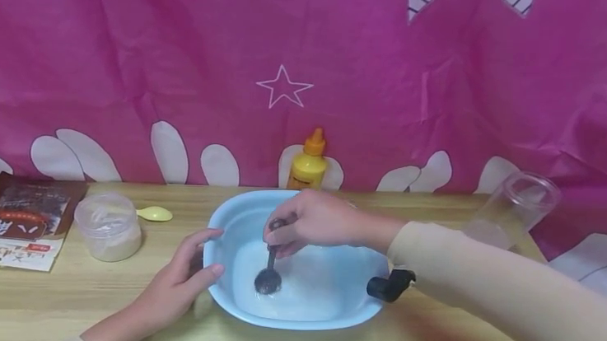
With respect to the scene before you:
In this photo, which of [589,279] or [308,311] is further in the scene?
[589,279]

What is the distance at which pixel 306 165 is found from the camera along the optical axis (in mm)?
638

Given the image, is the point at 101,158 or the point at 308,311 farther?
the point at 101,158

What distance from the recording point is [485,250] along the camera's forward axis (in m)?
0.39

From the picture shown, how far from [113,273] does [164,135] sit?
0.26 m

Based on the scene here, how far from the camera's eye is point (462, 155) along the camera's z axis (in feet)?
2.34

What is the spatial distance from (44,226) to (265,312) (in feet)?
1.23

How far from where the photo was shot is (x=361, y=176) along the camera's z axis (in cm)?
72.8

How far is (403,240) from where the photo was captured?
40.9cm

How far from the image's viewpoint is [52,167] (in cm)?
60.2

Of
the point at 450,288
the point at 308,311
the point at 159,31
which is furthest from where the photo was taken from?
the point at 308,311

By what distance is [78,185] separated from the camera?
0.65 metres

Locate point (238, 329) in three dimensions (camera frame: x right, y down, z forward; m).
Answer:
(-0.090, 0.245, 0.503)

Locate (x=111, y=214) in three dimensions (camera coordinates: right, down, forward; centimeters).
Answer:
(-31.0, 7.6, 58.4)

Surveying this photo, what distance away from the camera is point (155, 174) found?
2.175 ft

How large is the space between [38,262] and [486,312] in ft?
1.89

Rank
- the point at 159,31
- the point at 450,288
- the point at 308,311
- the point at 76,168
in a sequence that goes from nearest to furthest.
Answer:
the point at 450,288 → the point at 159,31 → the point at 308,311 → the point at 76,168

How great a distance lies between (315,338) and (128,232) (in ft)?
1.04

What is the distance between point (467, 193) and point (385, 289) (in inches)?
17.56

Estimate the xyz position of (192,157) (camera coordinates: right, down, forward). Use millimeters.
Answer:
(-194, -25, 661)

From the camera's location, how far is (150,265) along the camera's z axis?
55.6cm

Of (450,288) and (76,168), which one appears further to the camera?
(76,168)

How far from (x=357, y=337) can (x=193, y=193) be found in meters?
0.39
